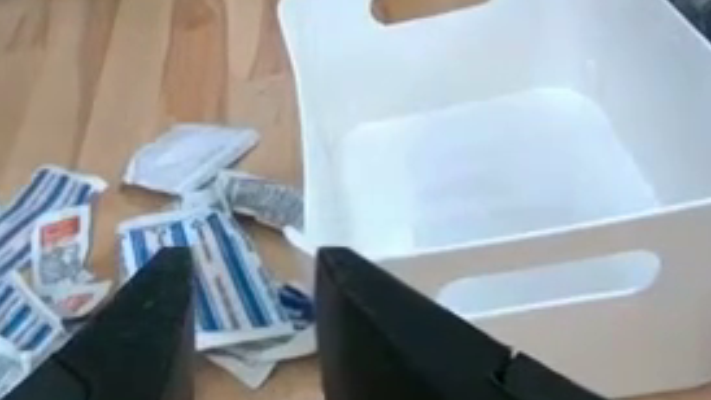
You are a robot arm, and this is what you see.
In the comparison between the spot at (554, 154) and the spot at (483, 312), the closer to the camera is the spot at (483, 312).
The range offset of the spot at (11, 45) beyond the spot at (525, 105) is 19.7 centimeters.
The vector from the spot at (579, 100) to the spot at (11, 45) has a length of 42.5 centimeters.
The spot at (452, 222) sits 36.7 centimeters from the camera.
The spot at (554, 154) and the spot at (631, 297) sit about 14.4 centimeters from each other.
